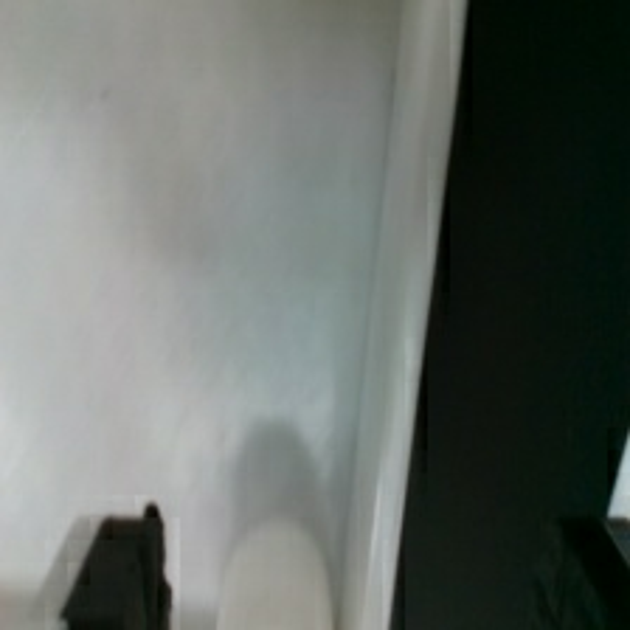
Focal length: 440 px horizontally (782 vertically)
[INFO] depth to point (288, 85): 5 inches
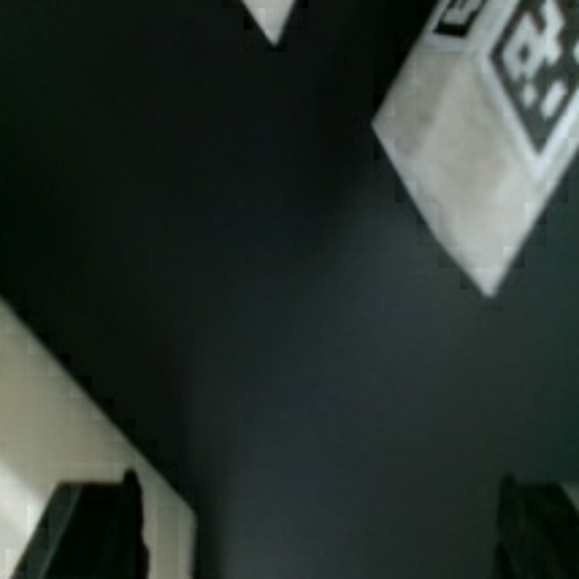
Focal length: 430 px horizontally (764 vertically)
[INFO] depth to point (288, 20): 5 inches
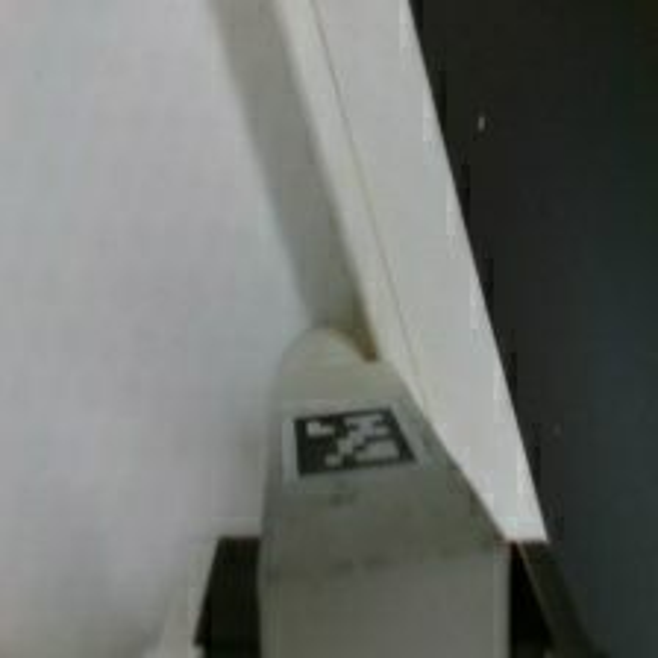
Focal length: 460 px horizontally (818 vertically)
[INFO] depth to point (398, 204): 4 inches
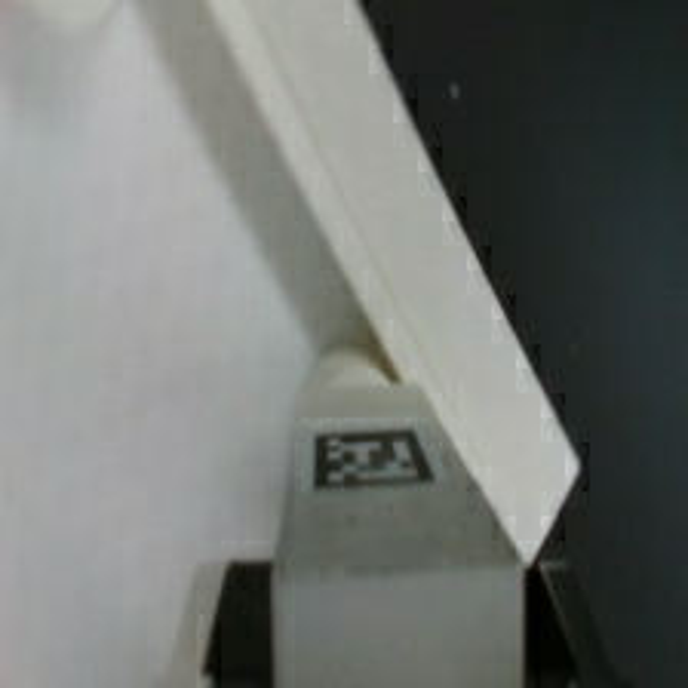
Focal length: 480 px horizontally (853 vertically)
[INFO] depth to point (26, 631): 6 inches
